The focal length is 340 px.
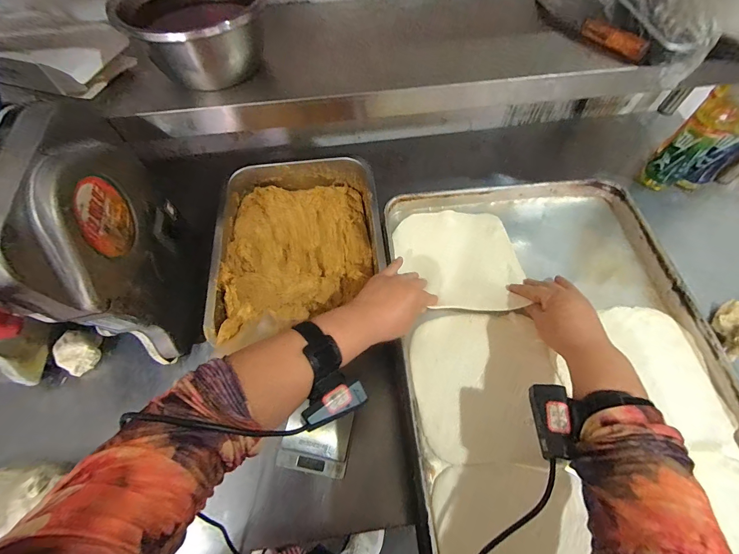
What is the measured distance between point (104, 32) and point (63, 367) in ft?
1.707

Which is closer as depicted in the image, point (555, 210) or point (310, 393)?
point (310, 393)

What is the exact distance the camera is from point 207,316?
472mm

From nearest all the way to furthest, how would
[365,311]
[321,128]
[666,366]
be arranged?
[365,311]
[666,366]
[321,128]

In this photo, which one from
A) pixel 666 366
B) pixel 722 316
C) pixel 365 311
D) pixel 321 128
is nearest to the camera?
pixel 365 311

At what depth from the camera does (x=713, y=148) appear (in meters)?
0.674

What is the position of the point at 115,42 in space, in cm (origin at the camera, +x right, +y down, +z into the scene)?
(-35.9, -33.1, 47.9)

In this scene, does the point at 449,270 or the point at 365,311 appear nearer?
the point at 365,311

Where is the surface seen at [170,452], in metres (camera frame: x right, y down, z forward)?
(-0.149, 0.131, 0.254)

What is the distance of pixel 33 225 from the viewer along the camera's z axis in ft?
1.045

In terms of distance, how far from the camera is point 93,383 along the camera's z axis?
1.922ft

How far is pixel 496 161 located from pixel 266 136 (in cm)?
58.6

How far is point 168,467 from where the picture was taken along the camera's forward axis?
0.247 m

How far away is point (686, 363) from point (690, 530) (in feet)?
0.942

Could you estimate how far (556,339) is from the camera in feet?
1.271

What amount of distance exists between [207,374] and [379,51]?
0.536 m

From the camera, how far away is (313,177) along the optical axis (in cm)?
64.7

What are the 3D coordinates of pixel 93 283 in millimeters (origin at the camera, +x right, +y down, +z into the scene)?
(-300, 7, 369)

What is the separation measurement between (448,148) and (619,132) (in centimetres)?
48.2

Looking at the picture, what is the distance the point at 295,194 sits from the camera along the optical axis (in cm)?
64.4

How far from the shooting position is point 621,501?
10.51 inches

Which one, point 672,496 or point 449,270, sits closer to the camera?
point 672,496

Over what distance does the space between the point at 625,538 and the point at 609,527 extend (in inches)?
0.58
